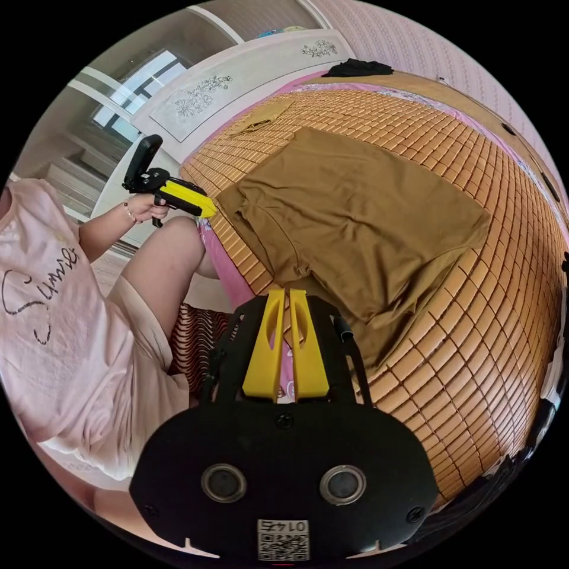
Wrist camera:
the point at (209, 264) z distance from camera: 44.9 centimetres
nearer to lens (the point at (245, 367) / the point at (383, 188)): the point at (245, 367)
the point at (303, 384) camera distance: 6.0 centimetres
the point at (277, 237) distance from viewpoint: 24.0 centimetres
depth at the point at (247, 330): 8.3 centimetres
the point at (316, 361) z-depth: 6.8 centimetres
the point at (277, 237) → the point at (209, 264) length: 29.5 centimetres
